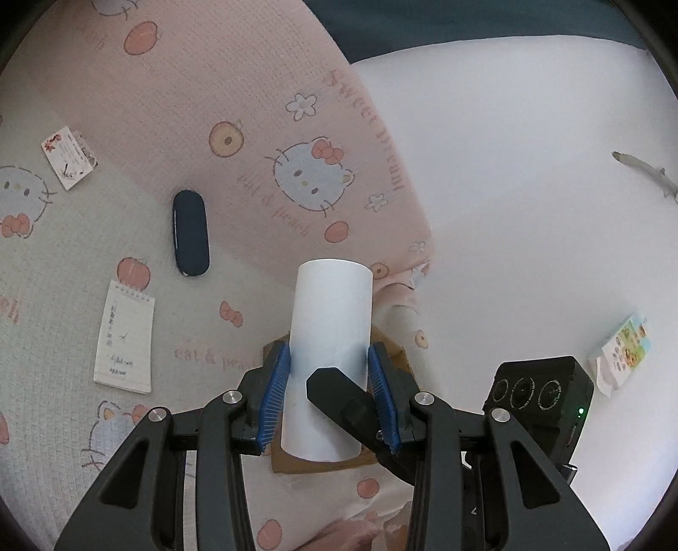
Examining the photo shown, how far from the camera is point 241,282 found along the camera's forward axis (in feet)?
1.659

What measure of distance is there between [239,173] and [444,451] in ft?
1.648

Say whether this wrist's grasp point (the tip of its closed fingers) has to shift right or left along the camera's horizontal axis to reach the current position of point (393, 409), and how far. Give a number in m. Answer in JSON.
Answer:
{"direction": "right", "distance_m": 0.020}

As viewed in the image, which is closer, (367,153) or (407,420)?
(407,420)

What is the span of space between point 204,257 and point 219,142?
20.6 cm

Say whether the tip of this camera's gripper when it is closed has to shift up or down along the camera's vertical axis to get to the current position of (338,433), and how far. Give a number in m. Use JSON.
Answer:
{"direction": "down", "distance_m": 0.038}

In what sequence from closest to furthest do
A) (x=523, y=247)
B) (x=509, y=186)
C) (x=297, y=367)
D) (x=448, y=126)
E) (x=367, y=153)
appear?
1. (x=297, y=367)
2. (x=367, y=153)
3. (x=448, y=126)
4. (x=523, y=247)
5. (x=509, y=186)

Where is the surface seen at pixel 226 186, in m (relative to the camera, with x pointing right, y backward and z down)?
(-0.204, -0.442, -0.182)

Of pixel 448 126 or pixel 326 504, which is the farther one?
pixel 448 126

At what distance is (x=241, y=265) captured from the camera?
20.86 inches

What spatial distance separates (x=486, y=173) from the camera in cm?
73.3

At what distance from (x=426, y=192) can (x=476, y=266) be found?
0.302 metres

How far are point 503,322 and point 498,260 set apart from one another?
21.4 centimetres

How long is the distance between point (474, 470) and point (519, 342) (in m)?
0.790

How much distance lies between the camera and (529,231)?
28.23 inches

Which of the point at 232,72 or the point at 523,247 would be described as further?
the point at 523,247

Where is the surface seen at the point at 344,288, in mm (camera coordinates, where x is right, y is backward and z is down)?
(5, -131, 3)

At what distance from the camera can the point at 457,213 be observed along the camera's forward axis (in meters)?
0.856

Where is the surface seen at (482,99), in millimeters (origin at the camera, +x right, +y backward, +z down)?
(421, -508, -517)

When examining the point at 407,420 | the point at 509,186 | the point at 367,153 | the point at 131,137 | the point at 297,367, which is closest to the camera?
the point at 407,420

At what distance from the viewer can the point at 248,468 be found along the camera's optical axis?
0.300 m

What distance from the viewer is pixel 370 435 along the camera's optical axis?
0.092m

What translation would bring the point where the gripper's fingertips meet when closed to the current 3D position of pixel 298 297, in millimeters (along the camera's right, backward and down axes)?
(-18, -4, -27)

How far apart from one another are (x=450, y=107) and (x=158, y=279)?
75.9 centimetres

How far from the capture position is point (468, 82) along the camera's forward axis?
465 mm

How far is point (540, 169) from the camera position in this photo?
0.736m

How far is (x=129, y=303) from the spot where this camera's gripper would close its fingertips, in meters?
0.290
